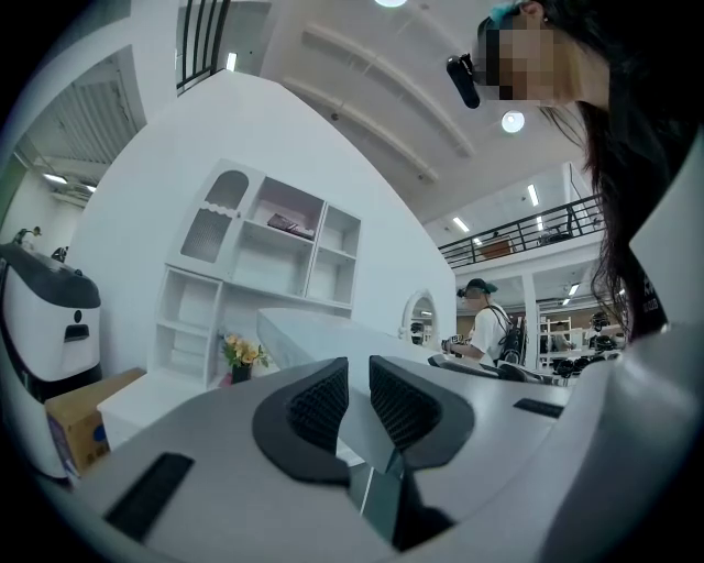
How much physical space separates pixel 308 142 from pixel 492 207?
6.088 metres

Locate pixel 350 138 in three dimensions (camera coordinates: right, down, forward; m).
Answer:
(-0.101, -4.089, 3.957)

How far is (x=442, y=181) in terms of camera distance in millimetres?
5044

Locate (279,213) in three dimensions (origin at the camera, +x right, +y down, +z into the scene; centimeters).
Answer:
(-53.6, -47.5, 110.4)

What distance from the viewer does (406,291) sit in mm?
1685

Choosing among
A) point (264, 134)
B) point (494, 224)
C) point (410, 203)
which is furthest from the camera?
point (410, 203)

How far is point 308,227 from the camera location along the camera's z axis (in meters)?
1.151

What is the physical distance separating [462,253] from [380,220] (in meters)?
3.808

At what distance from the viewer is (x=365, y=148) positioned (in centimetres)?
430.3

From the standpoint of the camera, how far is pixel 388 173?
5028mm

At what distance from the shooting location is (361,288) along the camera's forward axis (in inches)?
54.28

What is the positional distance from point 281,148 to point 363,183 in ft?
2.906

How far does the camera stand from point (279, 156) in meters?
1.168

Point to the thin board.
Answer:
(318, 331)

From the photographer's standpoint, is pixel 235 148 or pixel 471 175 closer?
pixel 235 148

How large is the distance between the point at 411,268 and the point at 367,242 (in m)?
0.636

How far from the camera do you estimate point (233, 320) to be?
84.1 centimetres

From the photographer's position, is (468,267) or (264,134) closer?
(264,134)
